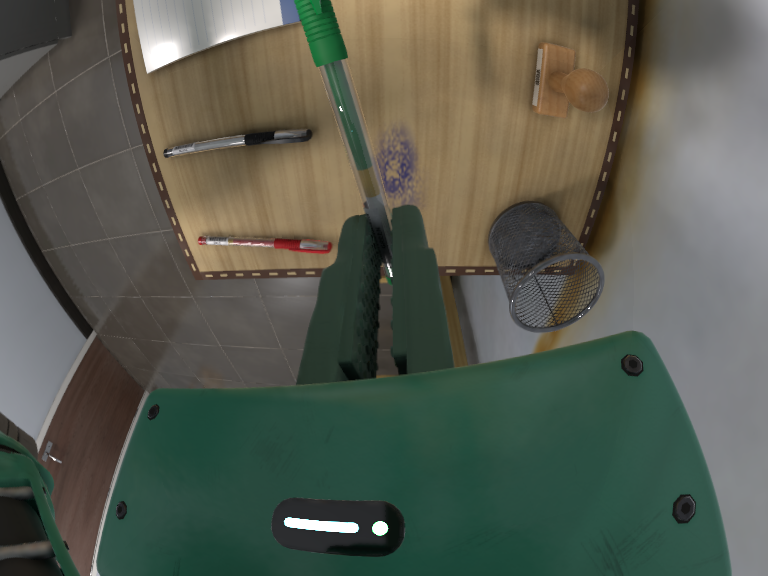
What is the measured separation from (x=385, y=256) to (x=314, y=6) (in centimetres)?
9.4

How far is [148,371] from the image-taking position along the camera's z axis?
2.009m

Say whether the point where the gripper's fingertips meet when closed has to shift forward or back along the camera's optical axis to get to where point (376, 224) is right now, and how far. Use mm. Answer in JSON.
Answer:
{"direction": "back", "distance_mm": 26}

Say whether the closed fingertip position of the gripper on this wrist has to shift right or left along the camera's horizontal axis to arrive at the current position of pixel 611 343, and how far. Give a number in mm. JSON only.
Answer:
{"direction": "right", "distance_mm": 37}

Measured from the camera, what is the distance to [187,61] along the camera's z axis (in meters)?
0.186

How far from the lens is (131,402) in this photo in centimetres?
204.5

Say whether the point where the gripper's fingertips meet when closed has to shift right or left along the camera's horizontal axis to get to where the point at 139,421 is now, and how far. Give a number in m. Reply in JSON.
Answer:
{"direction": "left", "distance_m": 0.057}

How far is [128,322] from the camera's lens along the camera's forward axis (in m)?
1.605

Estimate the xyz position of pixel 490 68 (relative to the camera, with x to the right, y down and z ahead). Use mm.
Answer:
(85, -174, 201)

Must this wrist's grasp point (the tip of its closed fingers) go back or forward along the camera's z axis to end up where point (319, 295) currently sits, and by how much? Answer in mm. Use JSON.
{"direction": "back", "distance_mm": 51}

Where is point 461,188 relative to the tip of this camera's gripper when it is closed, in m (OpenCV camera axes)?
(0.070, -0.057, 0.134)

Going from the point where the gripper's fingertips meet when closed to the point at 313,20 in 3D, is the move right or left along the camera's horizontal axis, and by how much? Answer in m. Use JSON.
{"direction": "left", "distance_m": 0.022}

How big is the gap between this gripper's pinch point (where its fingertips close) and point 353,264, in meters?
0.052

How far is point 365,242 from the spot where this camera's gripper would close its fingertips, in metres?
0.038

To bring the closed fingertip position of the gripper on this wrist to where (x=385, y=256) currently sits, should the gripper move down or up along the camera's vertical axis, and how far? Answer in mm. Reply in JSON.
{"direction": "down", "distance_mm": 22}

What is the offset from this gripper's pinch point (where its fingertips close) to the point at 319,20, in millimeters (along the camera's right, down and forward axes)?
(-20, -43, -75)

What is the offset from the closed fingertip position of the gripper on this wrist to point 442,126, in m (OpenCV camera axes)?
(0.047, -0.100, 0.095)

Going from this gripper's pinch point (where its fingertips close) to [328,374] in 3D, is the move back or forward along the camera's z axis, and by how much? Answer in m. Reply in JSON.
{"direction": "back", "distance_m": 0.074}
